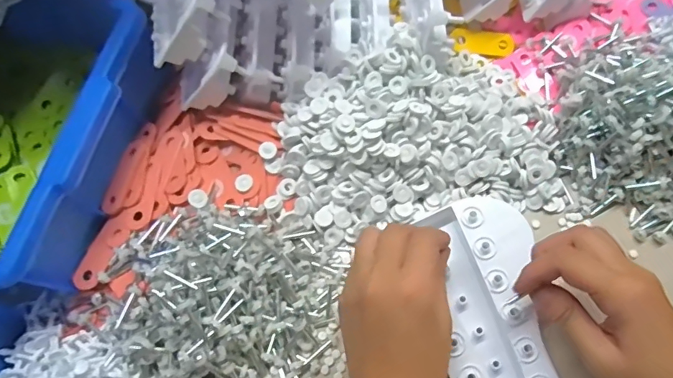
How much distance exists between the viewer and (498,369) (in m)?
0.339

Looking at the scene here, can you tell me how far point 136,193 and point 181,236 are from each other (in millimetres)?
63

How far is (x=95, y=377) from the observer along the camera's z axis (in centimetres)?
38.3

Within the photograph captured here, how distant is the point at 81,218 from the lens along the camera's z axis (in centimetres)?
41.8

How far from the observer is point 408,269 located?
28.8 cm

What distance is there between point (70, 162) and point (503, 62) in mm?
378

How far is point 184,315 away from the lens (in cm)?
36.1

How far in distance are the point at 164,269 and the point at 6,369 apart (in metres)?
0.160

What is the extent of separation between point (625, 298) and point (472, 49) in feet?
0.953

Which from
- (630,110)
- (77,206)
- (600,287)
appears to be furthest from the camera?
(77,206)

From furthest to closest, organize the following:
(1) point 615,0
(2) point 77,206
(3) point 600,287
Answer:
(1) point 615,0
(2) point 77,206
(3) point 600,287

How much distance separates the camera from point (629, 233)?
0.377m

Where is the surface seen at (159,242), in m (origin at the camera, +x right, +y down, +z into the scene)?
(-0.144, 0.046, 0.412)

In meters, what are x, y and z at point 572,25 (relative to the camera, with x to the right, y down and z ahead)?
(0.230, -0.159, 0.436)

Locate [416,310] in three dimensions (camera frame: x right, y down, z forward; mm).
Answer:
(50, 75, 277)

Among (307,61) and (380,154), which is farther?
(307,61)

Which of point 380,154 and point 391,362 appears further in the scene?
point 380,154

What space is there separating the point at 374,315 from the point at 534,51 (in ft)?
1.011

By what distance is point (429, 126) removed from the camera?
39.7 cm

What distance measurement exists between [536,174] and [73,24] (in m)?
0.418

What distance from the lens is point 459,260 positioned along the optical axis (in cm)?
38.0

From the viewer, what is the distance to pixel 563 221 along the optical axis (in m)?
0.391

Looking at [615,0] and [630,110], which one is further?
[615,0]
